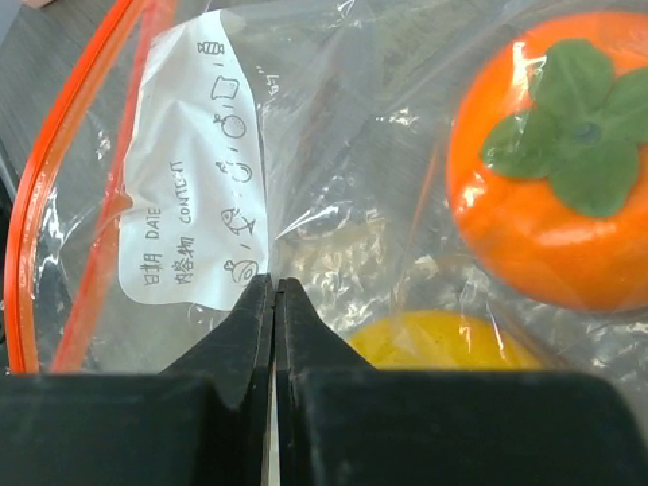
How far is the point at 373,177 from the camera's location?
246 mm

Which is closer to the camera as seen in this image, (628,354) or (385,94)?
(628,354)

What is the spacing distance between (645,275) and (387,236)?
0.103 metres

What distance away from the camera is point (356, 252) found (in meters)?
0.243

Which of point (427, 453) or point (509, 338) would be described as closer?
point (427, 453)

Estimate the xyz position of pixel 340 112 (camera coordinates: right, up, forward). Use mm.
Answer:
(7, 63, 252)

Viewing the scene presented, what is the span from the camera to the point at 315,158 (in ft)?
0.825

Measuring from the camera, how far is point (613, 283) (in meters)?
0.164

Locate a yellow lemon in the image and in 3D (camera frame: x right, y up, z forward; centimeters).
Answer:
(438,341), at (3.9, -3.3, 18.6)

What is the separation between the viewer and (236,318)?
108mm

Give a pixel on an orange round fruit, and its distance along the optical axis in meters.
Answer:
(593,164), 0.160 meters

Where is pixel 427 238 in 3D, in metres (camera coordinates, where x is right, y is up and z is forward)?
(0.044, 0.002, 0.229)

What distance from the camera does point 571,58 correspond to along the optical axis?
165 millimetres

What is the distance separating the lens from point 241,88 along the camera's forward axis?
0.185 meters

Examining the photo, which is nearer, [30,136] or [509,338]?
[509,338]

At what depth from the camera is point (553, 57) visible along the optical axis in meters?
0.168

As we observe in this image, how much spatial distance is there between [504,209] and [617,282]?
38 mm

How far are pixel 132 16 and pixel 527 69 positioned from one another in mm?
136

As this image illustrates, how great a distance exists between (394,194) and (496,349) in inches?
3.47
